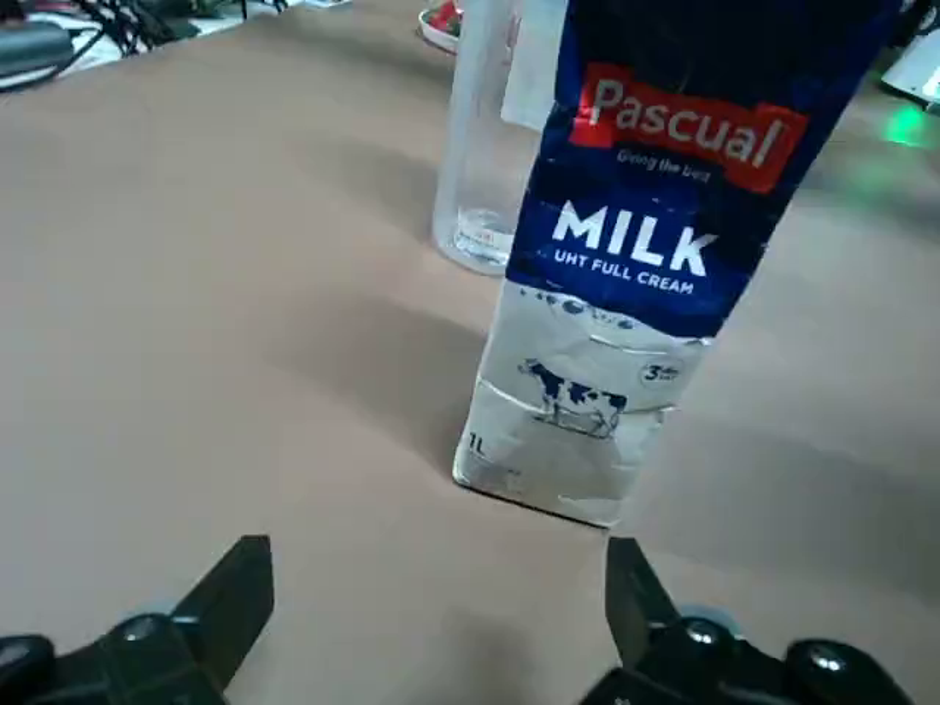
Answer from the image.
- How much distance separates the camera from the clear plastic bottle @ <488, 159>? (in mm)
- The depth is 333 mm.
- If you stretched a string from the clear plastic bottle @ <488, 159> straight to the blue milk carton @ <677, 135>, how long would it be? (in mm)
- That's roughly 203 mm.
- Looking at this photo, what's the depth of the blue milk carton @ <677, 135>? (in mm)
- Its depth is about 143 mm.
